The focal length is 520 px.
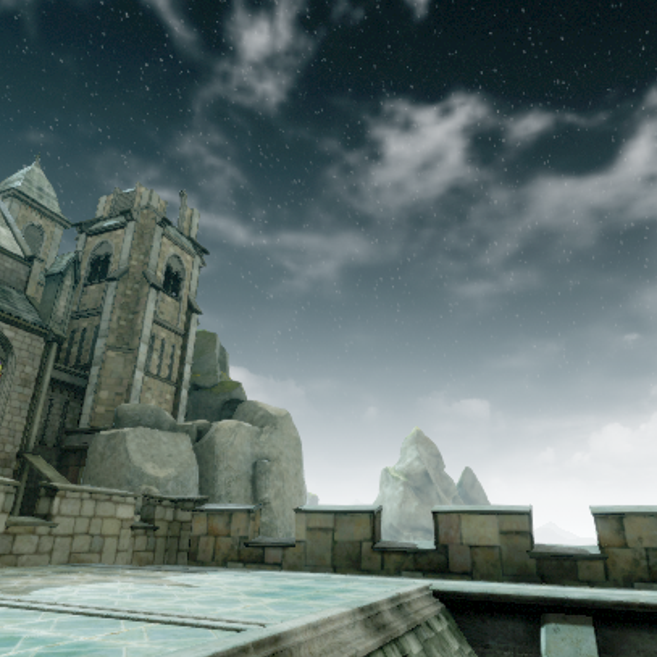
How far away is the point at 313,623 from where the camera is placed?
4.78 metres

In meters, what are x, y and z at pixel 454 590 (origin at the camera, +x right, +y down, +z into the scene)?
(2.09, 4.36, 8.48)

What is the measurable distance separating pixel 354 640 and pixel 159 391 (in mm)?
29177

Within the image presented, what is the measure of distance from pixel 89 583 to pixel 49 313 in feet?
76.6

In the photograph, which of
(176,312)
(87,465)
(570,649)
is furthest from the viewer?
(176,312)

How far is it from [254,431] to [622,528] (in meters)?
23.8

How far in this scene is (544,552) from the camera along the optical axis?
1132cm

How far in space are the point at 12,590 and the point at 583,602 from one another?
323 inches

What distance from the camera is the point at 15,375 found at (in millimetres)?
25968

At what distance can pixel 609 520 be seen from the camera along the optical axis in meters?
11.1

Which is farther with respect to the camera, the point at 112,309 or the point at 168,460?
the point at 112,309

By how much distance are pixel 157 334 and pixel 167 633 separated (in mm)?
30108

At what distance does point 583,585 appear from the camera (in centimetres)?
1088

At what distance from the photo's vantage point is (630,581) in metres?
10.6

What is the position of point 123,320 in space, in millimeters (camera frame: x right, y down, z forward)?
(-12278, -406, 31311)

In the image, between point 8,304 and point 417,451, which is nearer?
point 8,304

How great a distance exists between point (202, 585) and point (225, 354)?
33.1 m

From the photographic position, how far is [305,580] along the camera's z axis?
944 cm

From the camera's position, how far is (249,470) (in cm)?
3054

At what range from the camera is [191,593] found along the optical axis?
23.3 ft

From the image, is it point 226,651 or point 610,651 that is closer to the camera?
point 226,651

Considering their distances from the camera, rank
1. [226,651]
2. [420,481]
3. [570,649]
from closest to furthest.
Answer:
[226,651] < [570,649] < [420,481]

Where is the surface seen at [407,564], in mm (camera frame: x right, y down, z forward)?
(1929, 5755, 12445)
